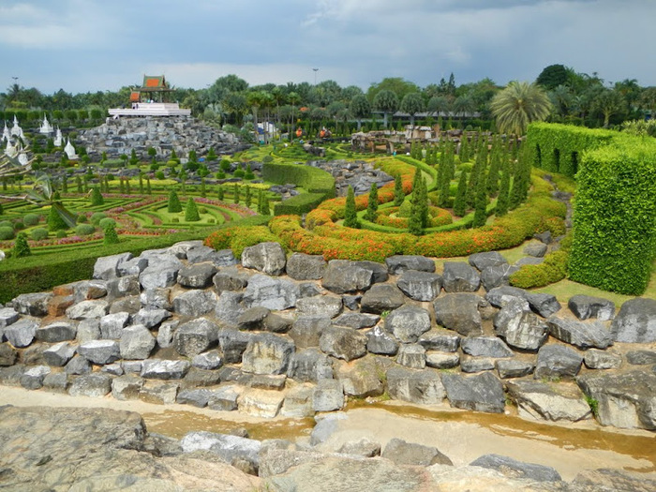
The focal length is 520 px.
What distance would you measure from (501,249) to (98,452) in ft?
60.4

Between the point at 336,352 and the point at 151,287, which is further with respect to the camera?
the point at 151,287

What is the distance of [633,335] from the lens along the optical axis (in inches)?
704

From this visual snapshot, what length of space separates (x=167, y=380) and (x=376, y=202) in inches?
547

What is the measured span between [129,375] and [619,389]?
16.7 metres

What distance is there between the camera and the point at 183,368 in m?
19.1

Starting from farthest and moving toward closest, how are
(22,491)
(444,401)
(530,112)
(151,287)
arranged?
(530,112)
(151,287)
(444,401)
(22,491)

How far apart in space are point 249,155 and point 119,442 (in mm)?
60115

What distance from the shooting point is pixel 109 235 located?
27094 mm

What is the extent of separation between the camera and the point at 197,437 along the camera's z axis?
1483 cm

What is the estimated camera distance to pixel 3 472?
995cm

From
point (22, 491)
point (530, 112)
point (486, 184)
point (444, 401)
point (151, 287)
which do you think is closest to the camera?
point (22, 491)

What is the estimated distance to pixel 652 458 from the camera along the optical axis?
46.2 feet

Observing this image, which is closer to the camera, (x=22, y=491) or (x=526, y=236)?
(x=22, y=491)

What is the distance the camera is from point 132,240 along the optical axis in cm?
2809

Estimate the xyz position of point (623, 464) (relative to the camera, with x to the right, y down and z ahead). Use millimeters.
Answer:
(7906, 5839, 13805)

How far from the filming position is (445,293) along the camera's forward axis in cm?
2069

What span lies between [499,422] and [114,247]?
1894 centimetres

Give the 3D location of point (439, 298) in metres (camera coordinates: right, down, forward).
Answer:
(4.37, 2.06, 20.30)

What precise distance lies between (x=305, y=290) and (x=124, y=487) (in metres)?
12.7

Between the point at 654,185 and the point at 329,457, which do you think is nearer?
the point at 329,457

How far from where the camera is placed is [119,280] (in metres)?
22.6

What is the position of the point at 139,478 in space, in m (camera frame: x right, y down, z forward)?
(-3.46, 4.26, 9.46)
